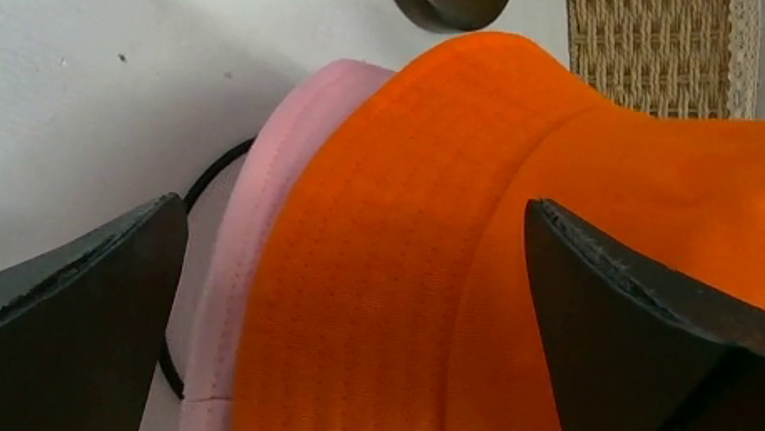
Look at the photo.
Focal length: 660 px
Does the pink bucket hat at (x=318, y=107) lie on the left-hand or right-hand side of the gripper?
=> Left.
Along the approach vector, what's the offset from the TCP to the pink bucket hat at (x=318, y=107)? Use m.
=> About 0.052 meters.
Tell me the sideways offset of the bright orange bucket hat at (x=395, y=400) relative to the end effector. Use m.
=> 0.009 meters right.
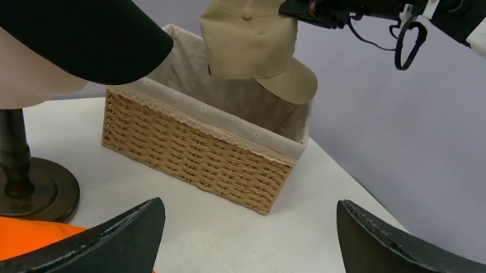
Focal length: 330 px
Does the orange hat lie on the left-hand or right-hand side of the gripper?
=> Left.
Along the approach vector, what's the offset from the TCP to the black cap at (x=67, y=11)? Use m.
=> About 0.172 meters.
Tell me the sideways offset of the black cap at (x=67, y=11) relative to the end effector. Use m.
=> 0.152 meters left.
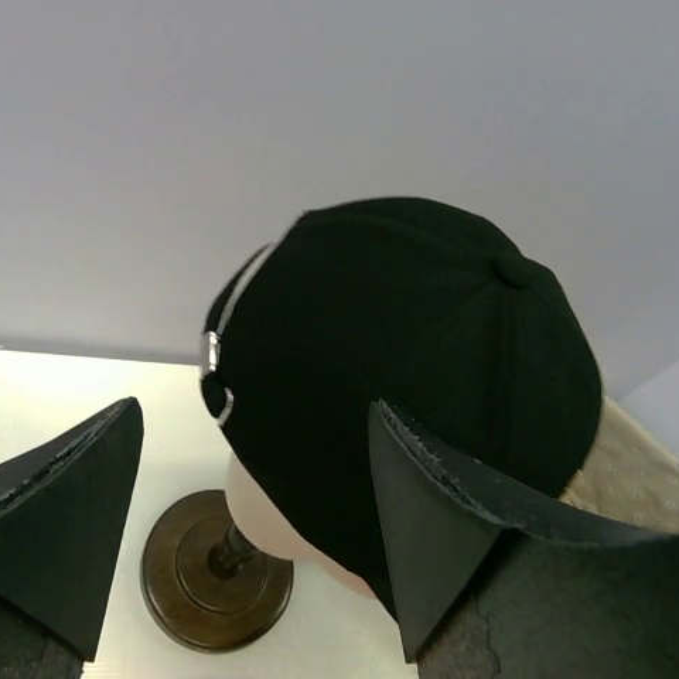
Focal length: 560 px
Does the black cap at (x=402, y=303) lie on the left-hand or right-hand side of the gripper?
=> Right.
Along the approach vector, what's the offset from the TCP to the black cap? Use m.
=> About 0.067 meters.
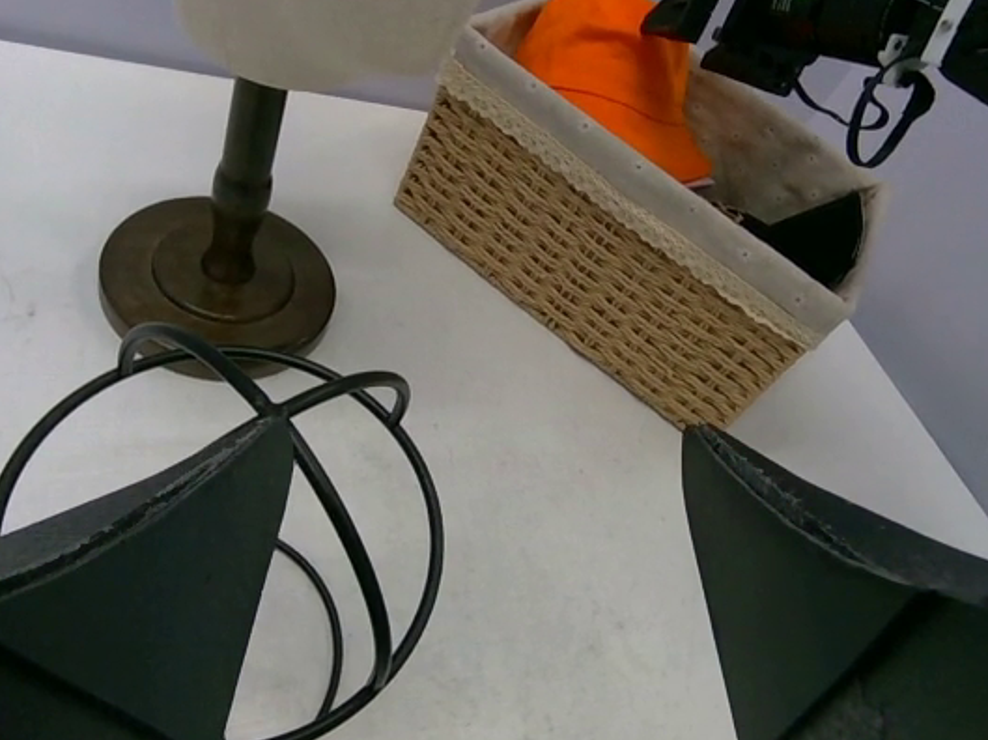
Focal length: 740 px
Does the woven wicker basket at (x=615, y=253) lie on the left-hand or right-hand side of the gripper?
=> Right.
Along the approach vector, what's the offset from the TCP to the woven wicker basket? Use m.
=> About 0.335 meters.
